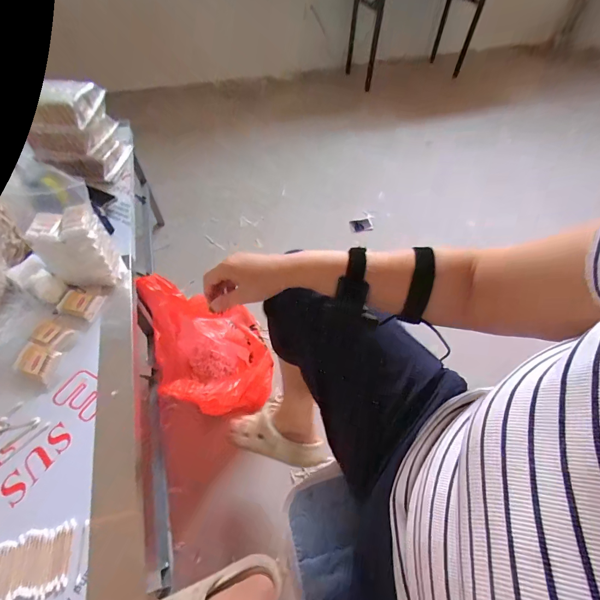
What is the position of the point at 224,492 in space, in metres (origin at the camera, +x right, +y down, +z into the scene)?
(-0.234, 0.595, 0.983)

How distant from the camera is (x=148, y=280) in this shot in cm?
79.3

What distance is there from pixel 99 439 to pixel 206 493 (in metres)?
0.368

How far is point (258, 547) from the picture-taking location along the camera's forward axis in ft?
3.025

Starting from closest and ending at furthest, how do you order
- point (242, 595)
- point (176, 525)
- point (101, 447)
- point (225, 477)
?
point (242, 595), point (101, 447), point (176, 525), point (225, 477)

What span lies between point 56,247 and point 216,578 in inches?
27.28

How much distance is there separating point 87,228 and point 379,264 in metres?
0.583

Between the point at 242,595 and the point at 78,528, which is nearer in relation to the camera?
the point at 78,528

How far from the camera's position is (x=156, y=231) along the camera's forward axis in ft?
5.169

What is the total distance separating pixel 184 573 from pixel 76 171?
1.110 metres

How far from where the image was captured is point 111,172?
3.134 feet

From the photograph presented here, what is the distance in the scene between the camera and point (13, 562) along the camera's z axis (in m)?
0.431

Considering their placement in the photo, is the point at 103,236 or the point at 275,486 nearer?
the point at 103,236

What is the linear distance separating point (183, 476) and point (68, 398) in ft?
1.713

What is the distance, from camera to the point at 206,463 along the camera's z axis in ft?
3.300

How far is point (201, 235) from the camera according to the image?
1.528 metres

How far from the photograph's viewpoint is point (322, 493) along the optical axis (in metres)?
0.495

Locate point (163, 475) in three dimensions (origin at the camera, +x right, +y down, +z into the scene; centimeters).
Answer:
(-30.0, 38.4, 69.6)

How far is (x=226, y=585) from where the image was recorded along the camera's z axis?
54.5cm

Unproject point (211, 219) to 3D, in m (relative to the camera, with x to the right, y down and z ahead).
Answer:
(-0.424, -0.385, 1.516)

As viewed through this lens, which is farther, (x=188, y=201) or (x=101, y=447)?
(x=188, y=201)

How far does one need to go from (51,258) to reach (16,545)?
489 mm

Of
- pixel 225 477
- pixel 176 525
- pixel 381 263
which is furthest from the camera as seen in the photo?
pixel 225 477
